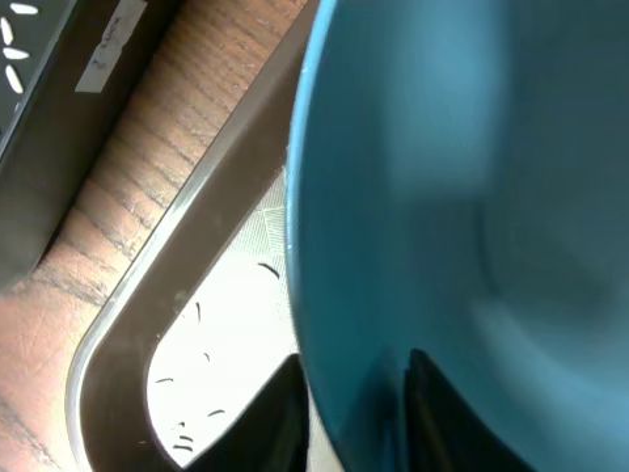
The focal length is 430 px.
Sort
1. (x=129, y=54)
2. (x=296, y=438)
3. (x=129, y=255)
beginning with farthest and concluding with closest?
(x=129, y=255) > (x=129, y=54) > (x=296, y=438)

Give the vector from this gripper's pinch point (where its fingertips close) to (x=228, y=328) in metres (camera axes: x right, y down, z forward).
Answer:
(-0.032, -0.007, 0.032)

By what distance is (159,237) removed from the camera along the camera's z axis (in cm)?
12.2

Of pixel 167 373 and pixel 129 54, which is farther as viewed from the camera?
pixel 167 373

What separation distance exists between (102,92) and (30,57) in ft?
0.107

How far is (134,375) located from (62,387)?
26 millimetres

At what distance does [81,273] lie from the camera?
129mm

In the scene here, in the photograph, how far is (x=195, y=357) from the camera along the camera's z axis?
0.426 feet

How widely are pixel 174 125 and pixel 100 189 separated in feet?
0.094

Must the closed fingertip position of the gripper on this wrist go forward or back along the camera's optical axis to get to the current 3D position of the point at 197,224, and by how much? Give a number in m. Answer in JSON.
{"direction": "forward", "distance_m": 0.025}

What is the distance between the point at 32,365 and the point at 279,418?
110mm

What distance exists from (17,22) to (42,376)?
10.2 centimetres

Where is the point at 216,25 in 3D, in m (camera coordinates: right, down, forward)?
(-0.025, -0.054, 0.110)

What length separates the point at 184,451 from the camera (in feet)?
0.449

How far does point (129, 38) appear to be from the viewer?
0.319 ft

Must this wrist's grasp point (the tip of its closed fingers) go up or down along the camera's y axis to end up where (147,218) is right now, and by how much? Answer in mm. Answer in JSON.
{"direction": "up", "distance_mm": 39}

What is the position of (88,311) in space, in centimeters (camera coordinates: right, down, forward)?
(-6.7, 2.2, 13.2)

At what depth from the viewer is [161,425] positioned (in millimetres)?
136

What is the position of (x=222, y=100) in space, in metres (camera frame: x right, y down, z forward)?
(-0.024, -0.035, 0.113)

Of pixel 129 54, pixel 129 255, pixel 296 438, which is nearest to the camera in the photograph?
pixel 296 438

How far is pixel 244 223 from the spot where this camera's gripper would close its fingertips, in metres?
0.053

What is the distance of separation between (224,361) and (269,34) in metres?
0.092

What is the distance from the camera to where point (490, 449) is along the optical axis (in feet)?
0.180

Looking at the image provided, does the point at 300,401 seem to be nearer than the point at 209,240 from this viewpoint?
Yes

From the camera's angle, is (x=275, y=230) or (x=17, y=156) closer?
(x=17, y=156)

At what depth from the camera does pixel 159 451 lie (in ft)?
0.449

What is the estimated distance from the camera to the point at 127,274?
0.410 ft
